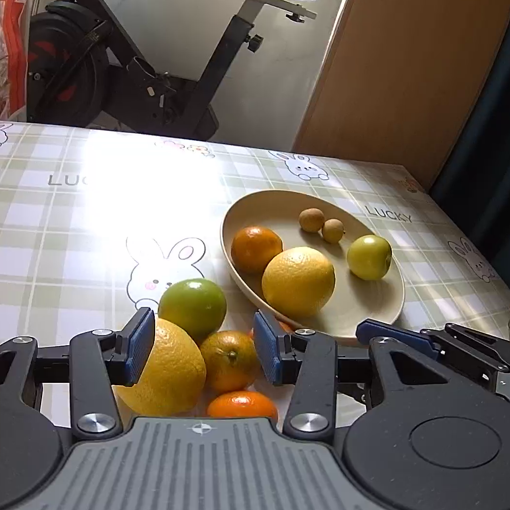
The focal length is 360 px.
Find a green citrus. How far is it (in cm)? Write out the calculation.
Pixel: (193, 304)
Edge pixels: (167, 288), (222, 324)
Apparent size = √((222 − 167)² + (324 − 288)²) = 66 px
Actual size ≈ 4.4 cm
Distance = focal length × actual size / apparent size = 360 × 4.4 / 66 = 24.0 cm
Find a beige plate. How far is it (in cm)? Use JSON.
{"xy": [379, 306], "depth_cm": 31.2}
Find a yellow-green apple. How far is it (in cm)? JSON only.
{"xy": [370, 257], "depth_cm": 31.9}
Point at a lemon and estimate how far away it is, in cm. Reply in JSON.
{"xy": [298, 282], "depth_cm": 25.9}
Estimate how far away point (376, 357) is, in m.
0.081
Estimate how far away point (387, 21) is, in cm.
50.8
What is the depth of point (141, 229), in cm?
33.6
